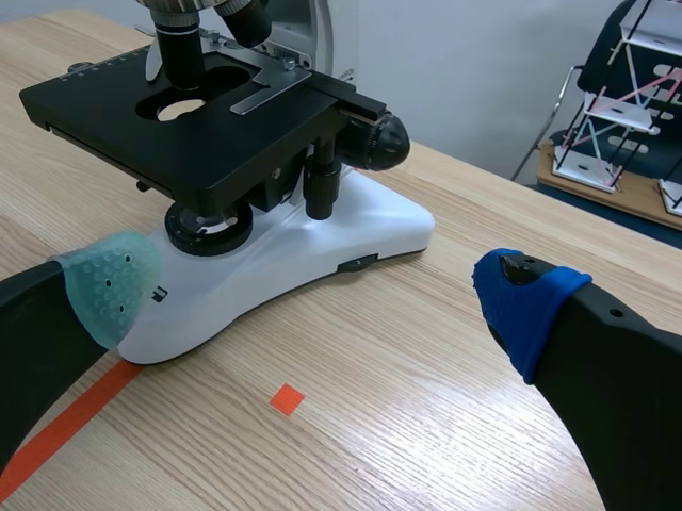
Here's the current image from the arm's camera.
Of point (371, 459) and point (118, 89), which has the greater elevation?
point (118, 89)
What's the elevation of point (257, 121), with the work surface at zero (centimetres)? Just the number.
19.0
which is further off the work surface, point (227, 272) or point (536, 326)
point (536, 326)
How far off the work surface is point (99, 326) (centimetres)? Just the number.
22.5
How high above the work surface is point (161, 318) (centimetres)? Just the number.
5.0
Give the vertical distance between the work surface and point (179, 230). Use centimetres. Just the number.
8.8
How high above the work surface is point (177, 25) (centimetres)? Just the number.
23.0
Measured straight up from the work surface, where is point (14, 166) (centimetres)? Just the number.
0.0
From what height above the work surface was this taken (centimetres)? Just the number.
31.4
